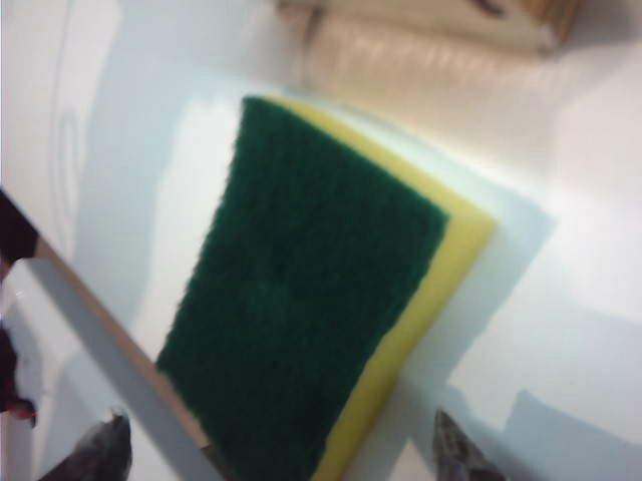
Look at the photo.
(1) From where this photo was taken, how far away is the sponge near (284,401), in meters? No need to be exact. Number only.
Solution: 0.13
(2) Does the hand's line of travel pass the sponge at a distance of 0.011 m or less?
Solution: No
